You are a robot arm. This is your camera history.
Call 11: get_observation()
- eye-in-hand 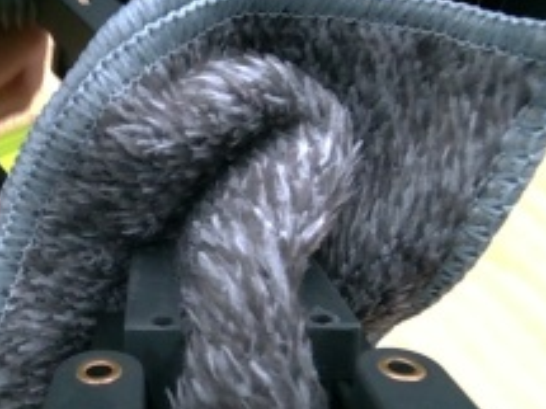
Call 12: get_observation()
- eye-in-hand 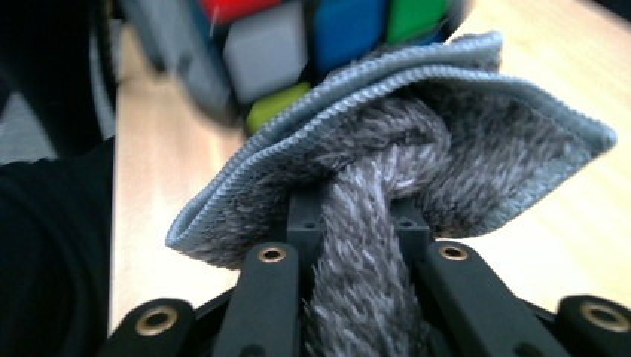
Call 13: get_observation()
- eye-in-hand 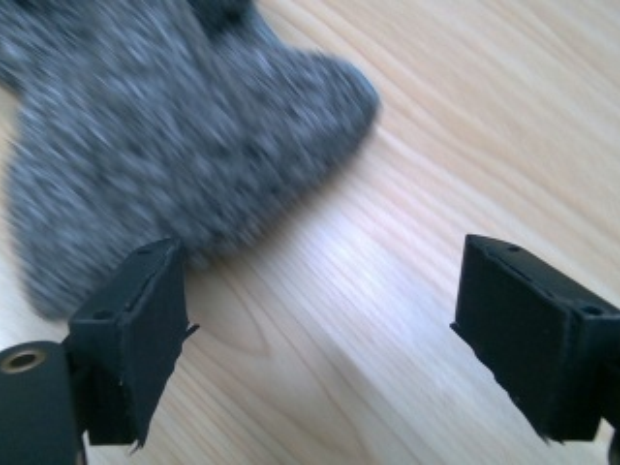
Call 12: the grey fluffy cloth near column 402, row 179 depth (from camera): 81 mm.
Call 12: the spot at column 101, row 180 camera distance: 274 mm.
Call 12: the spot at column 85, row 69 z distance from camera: 345 mm.
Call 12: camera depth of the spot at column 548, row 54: 353 mm.
